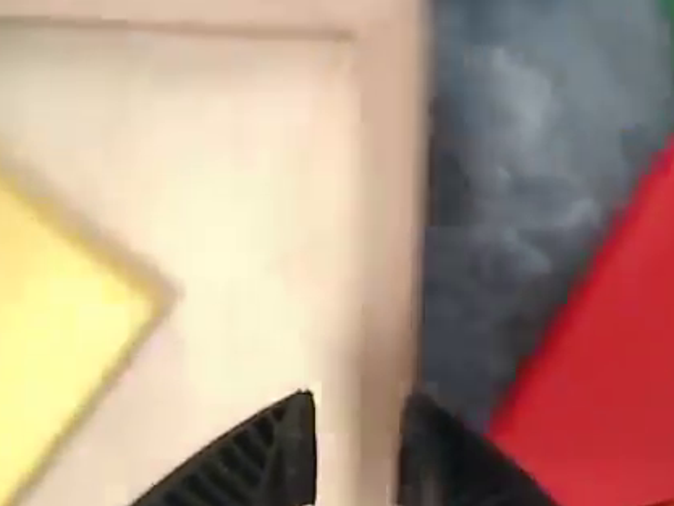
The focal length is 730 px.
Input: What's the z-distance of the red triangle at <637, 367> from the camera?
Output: 6.0 in
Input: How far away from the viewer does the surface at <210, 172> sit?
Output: 6.0 in
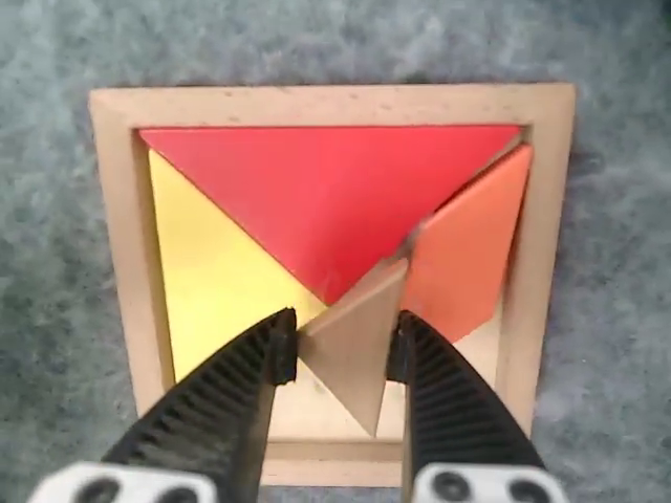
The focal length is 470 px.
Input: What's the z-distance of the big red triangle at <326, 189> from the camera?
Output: 5.2 in
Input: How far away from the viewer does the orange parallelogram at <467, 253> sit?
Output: 5.3 in
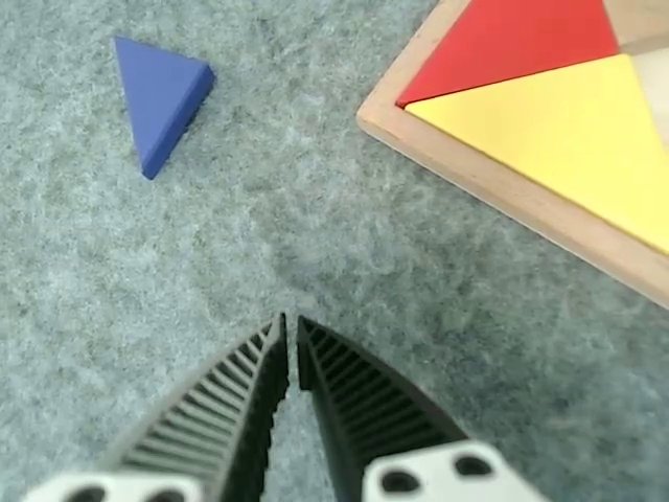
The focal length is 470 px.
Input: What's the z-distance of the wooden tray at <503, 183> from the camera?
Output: 5.7 in
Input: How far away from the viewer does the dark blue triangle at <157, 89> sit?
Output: 7.4 in
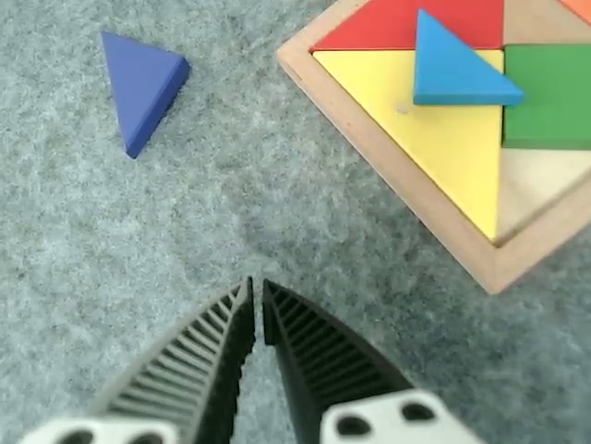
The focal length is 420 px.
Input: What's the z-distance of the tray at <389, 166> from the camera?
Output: 6.0 in
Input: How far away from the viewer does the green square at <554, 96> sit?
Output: 5.6 in
